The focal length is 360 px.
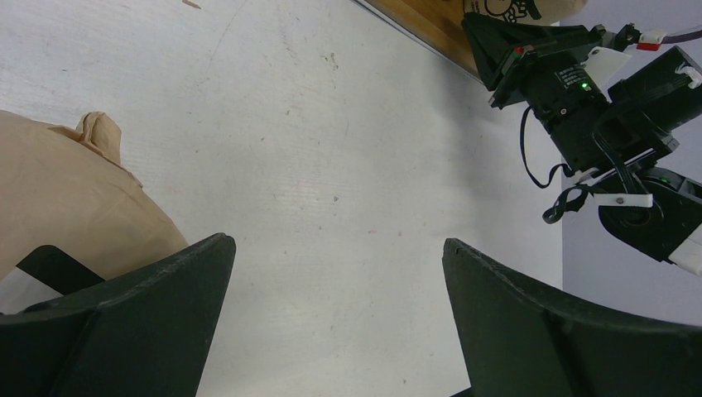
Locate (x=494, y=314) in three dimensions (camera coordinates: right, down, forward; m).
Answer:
(0.040, 0.030, 0.097)

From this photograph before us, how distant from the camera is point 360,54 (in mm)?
355

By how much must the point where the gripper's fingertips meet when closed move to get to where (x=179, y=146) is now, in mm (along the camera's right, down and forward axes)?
(-109, -55, 91)

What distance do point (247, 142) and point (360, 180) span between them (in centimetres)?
12.0

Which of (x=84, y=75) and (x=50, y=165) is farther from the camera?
(x=84, y=75)

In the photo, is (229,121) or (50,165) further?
(229,121)

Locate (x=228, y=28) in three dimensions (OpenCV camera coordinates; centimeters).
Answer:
(-9.0, -13.1, 26.6)

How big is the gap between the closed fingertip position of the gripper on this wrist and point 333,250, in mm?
175

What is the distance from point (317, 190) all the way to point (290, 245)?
2.11 inches

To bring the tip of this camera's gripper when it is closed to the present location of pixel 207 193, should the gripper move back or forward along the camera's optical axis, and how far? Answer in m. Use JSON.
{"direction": "forward", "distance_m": 0.102}

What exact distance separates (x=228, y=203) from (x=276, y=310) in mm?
93

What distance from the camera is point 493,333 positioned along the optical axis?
0.318ft

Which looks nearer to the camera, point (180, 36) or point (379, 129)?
point (180, 36)

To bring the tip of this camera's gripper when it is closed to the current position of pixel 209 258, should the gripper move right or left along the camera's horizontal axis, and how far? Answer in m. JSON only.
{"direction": "left", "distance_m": 0.043}

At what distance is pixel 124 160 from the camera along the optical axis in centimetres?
21.9

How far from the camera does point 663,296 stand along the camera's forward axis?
599mm

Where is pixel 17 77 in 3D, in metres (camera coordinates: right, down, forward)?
(-0.176, -0.067, 0.188)

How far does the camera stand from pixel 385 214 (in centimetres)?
36.9

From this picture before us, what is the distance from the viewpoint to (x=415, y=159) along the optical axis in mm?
404

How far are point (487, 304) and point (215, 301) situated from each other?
0.093 m

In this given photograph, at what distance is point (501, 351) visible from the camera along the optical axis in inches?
3.63

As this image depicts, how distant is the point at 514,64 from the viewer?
13.62 inches

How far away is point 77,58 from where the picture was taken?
20.5 cm

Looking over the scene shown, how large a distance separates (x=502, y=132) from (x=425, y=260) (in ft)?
0.874

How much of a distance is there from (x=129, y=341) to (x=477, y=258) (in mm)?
97

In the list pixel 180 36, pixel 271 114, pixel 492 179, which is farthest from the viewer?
pixel 492 179

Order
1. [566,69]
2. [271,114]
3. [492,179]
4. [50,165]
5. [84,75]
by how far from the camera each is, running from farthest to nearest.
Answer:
1. [492,179]
2. [566,69]
3. [271,114]
4. [84,75]
5. [50,165]
